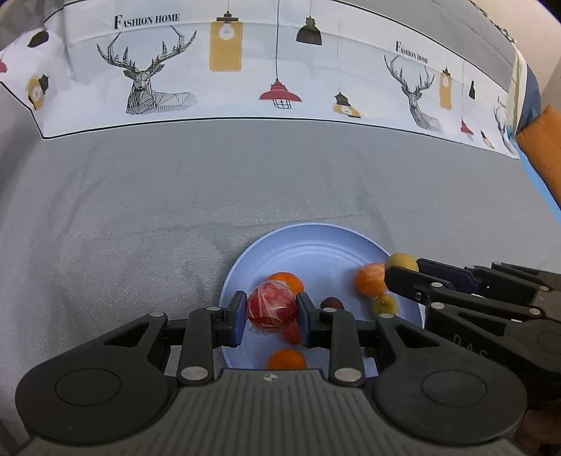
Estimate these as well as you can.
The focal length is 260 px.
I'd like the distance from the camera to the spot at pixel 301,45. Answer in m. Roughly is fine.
Its depth is about 0.42 m.
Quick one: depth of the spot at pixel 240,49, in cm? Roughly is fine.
Somewhere near 40 cm.
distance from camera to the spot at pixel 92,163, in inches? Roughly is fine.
Approximately 11 in.
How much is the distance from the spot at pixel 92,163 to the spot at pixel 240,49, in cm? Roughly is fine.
approx 33 cm
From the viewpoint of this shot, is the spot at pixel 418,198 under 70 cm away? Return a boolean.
True
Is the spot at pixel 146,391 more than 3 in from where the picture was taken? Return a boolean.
False
